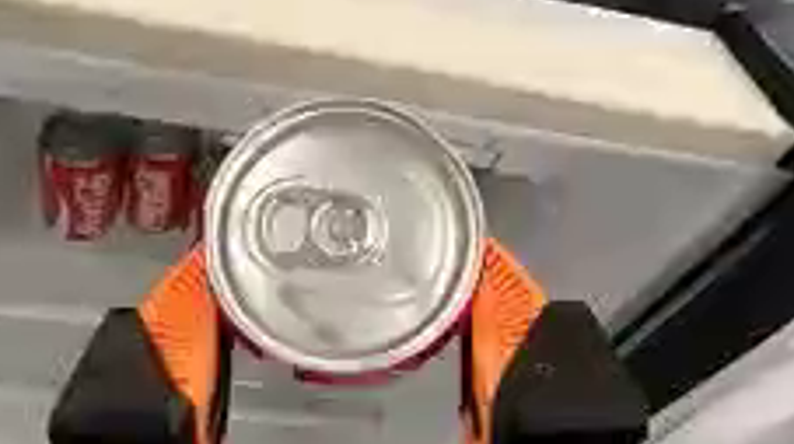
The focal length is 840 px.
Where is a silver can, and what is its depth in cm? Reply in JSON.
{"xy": [341, 204], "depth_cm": 17.6}
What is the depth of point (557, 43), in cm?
30.9
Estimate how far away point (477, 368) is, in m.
0.154
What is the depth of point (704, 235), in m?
0.354
